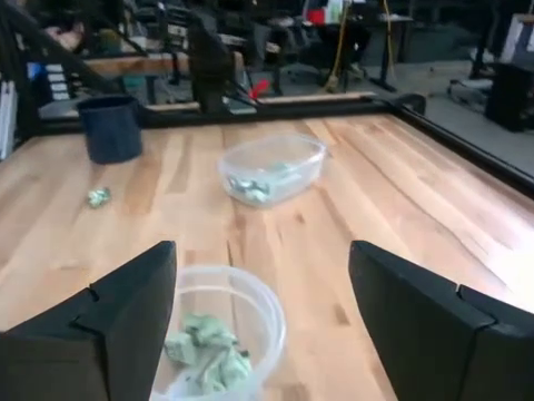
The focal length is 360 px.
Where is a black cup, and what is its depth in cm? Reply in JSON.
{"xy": [111, 126], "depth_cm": 54.2}
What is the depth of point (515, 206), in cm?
40.8
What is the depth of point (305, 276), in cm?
32.3
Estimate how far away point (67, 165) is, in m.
0.572
